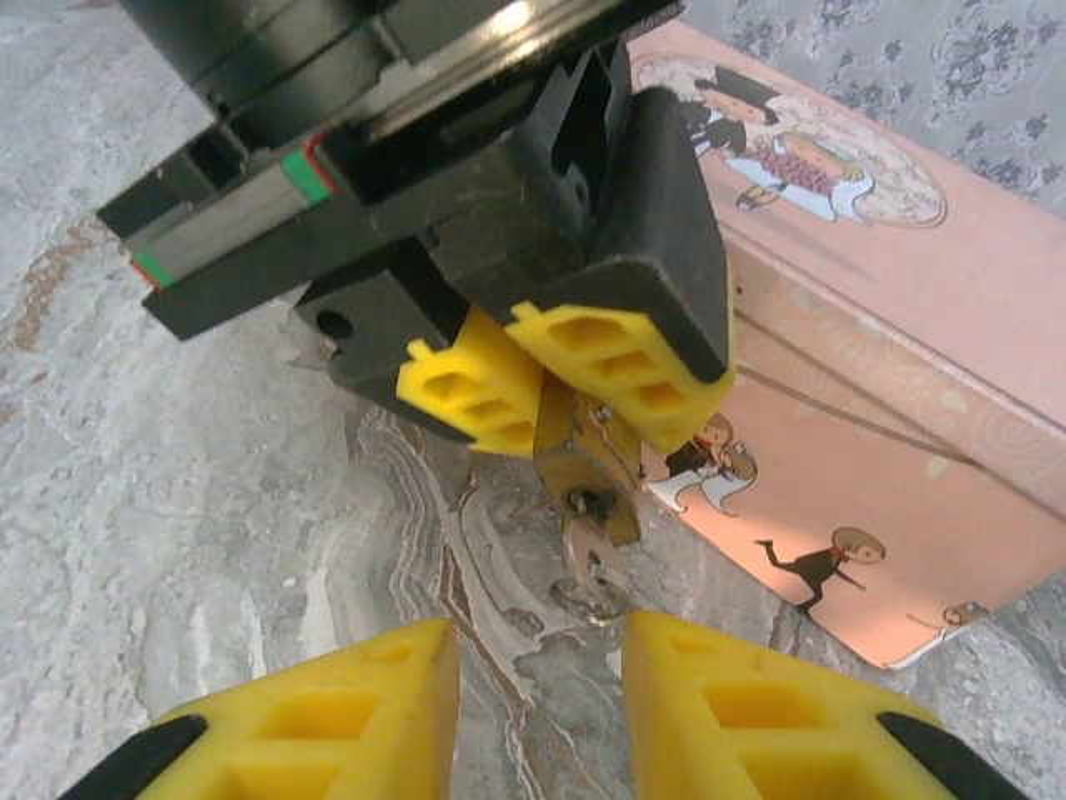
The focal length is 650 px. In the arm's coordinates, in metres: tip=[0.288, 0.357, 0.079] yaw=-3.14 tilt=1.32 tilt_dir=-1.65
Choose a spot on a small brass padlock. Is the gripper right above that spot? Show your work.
Small brass padlock: at (598, 484)
Spot straight below the gripper: (456, 783)
Offset right in the picture ≈ 0.007 m
Offset up in the picture ≈ 0.025 m
Picture right, in the arm's axes = (cos(yaw), sin(yaw)) = (cos(-3.14), sin(-3.14)) = (-1.000, -0.002)
Picture up, in the arm's axes = (-sin(yaw), cos(yaw)) = (0.002, -1.000)
Move = offset right · picture right + offset up · picture up = 0.007 · (-1.000, -0.002) + 0.025 · (0.002, -1.000) = (-0.007, -0.025) m
New position = tip + move = (0.288, 0.357) + (-0.007, -0.025) = (0.281, 0.332) m
Distance to move = √((-0.007)² + (-0.025)²) = 0.026 m
Lined up (within 0.02 m)? 0.026 ≥ 0.02, so no
